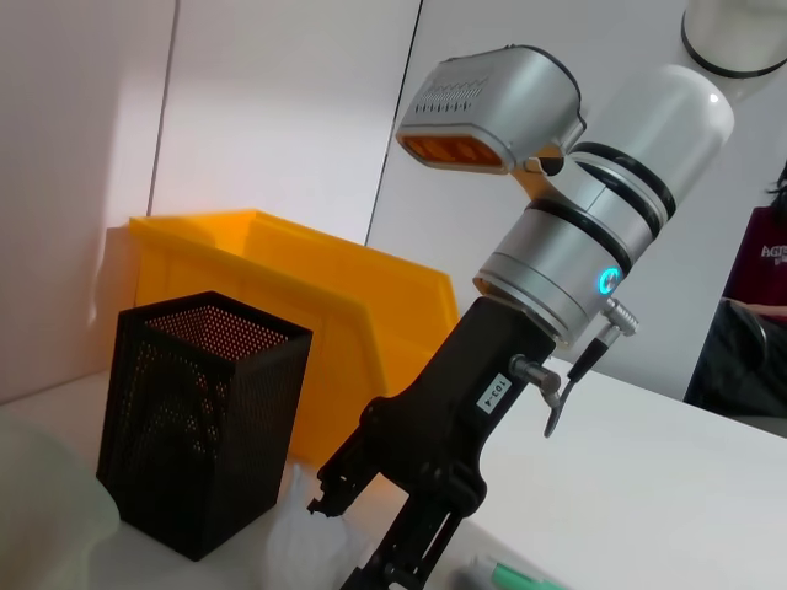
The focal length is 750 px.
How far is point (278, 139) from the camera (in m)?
0.67
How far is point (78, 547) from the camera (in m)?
0.30
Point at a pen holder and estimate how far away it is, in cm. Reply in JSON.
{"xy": [203, 419], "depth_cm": 35.6}
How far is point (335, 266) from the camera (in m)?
0.59
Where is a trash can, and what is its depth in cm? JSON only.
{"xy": [309, 296], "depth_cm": 45.2}
